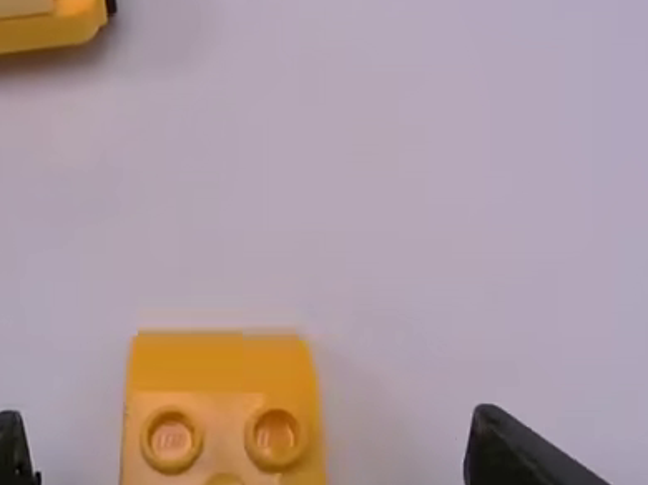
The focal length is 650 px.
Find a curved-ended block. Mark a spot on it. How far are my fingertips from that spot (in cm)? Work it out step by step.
Where the fingertips would meet: at (249, 447), depth ≈ 9.5 cm
Curved-ended block: at (223, 469), depth ≈ 9.6 cm
Ahead = object depth - fingertip depth = 9.6 - 9.5 = 0.1 cm
Right of the fingertips ≈ -0.4 cm
Down from the fingertips ≈ 0.4 cm
Distance = sqrt(ahead^2 + right^2 + down^2) = sqrt(0.1^2 + (-0.4)^2 + 0.4^2) = 0.6 cm
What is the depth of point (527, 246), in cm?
14.8
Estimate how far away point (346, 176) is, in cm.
15.4
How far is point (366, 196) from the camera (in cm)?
15.2
